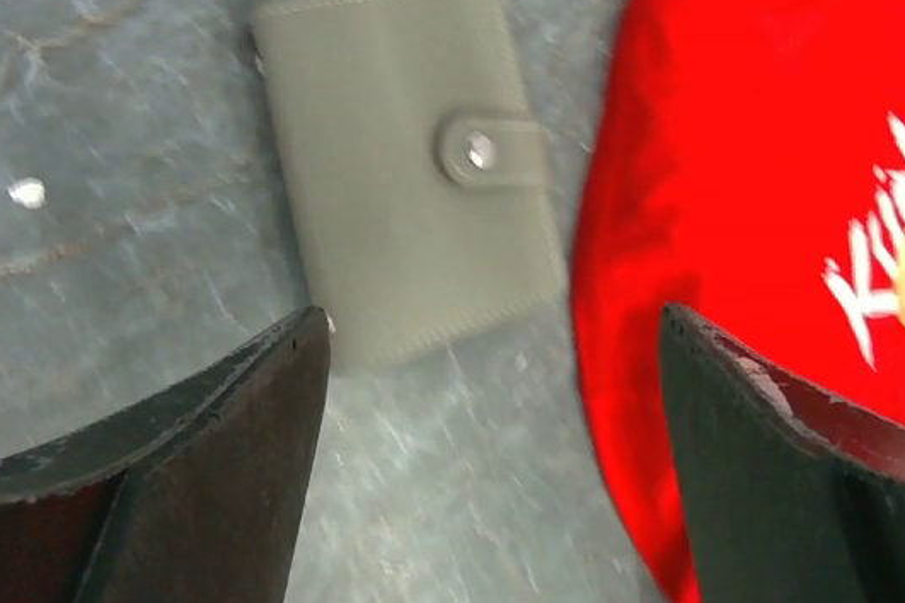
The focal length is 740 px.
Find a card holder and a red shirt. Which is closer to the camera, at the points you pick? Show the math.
Card holder: at (409, 132), depth ≈ 21.0 cm
Red shirt: at (841, 19), depth ≈ 32.9 cm
Depths: 21.0 < 32.9
Closer to the camera: card holder
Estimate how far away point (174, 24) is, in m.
0.197
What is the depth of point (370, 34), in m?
0.205
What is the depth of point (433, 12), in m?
0.214
